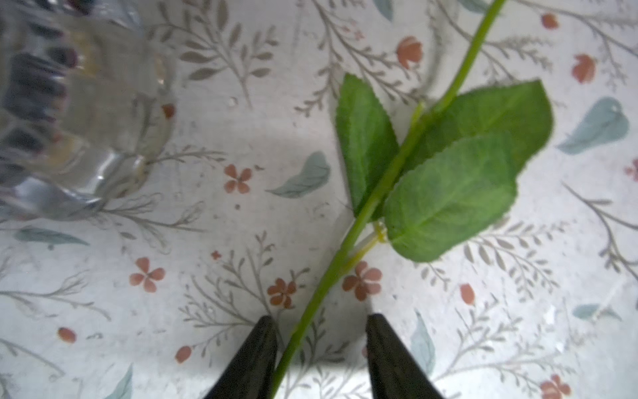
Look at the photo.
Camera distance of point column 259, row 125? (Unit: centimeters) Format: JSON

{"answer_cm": 9.2}

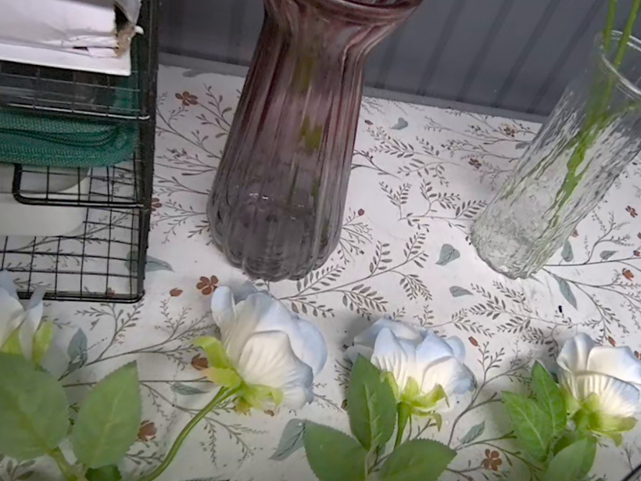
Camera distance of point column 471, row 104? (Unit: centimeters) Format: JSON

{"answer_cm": 68.6}

